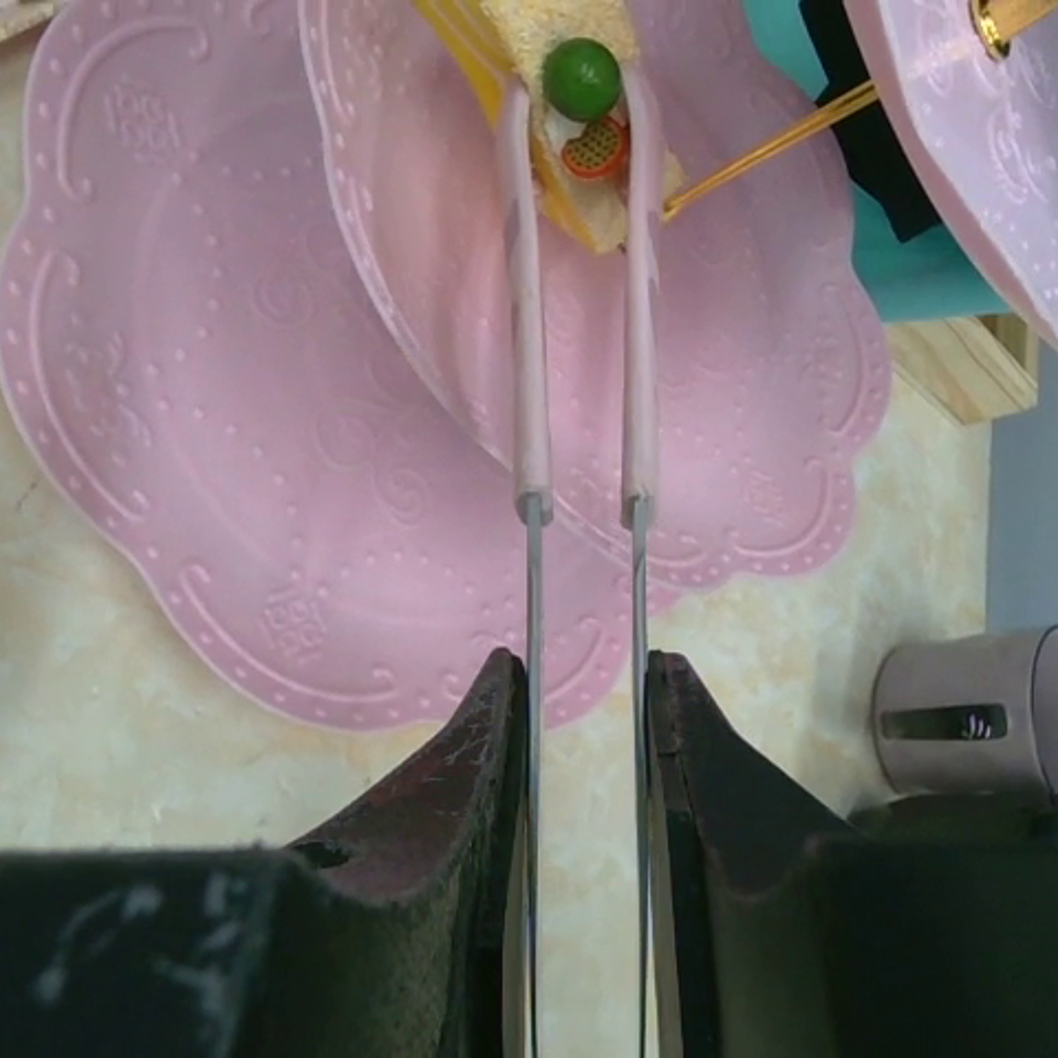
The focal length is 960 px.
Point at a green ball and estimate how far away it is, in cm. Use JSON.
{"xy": [576, 89], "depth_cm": 17.6}
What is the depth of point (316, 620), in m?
0.28
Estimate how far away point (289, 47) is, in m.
0.30
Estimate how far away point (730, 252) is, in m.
0.29
